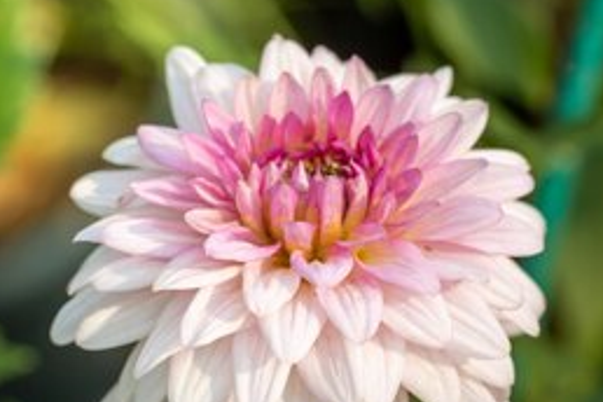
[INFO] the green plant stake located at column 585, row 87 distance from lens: 737 millimeters
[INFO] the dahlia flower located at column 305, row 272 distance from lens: 505 millimeters
